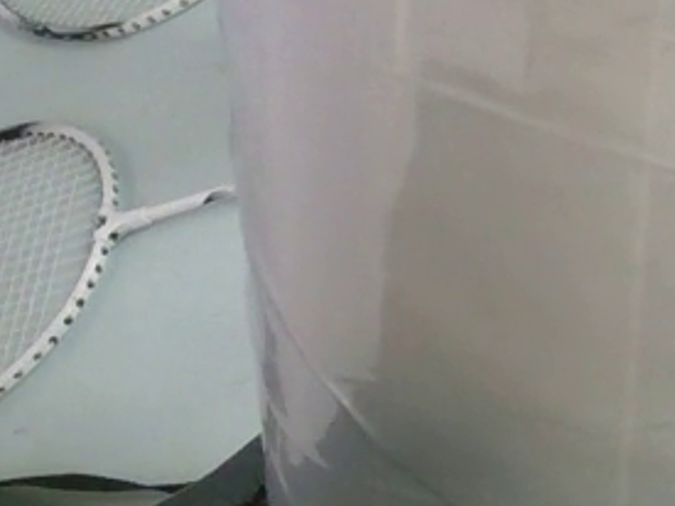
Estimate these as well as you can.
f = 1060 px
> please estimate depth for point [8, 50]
29.1 in
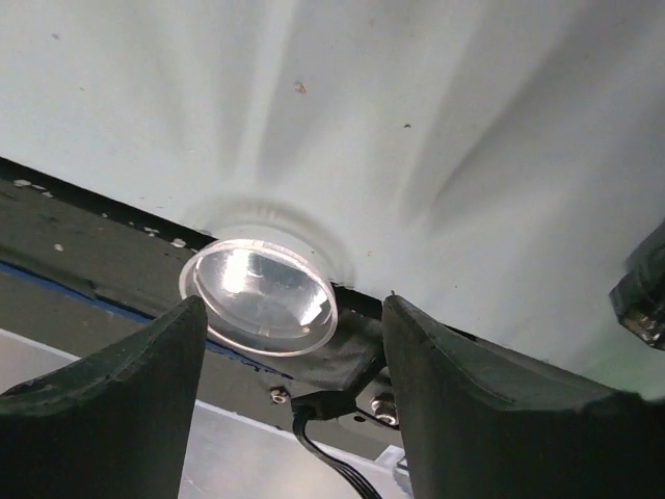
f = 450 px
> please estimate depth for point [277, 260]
6.9 in
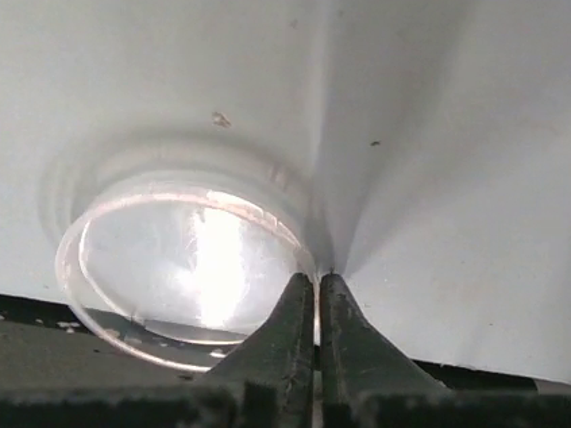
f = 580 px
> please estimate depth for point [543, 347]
6.3 in
